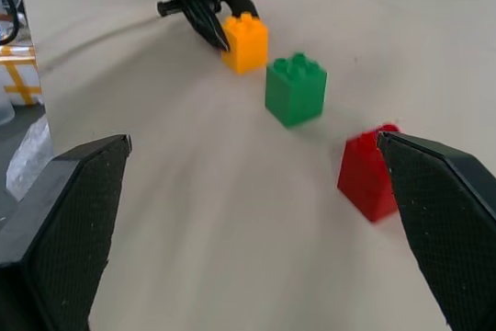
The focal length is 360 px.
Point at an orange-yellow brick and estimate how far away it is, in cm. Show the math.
Location: (247, 34)
Endpoints: (244, 13), (244, 72)
Span in pixels = 72 - 13 = 59 px
True span ≈ 5.0 cm
Depth = focal length · true span / span in pixels = 360 · 5.0 / 59 = 30.5 cm
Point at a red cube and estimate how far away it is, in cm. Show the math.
Location: (364, 180)
Endpoints: (367, 217), (369, 131)
Span in pixels = √((369 - 367)² + (217 - 131)²) = 86 px
True span ≈ 4.6 cm
Depth = focal length · true span / span in pixels = 360 · 4.6 / 86 = 19.3 cm
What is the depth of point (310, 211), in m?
0.202
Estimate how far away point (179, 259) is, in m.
0.179
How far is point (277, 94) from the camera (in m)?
0.255
